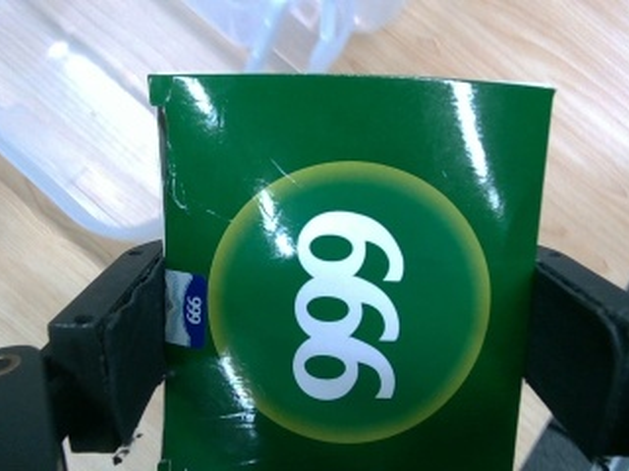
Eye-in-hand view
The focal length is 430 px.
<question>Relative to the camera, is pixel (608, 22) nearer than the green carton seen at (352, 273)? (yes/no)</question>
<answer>no</answer>
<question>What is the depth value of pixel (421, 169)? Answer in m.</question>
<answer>about 0.078 metres</answer>
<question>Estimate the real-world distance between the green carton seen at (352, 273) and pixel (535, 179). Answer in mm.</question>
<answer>about 38 millimetres</answer>
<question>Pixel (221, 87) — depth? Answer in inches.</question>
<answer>about 3.0 inches</answer>
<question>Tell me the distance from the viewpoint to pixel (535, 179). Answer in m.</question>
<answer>about 0.080 metres</answer>
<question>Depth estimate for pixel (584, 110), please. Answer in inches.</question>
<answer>about 14.3 inches</answer>
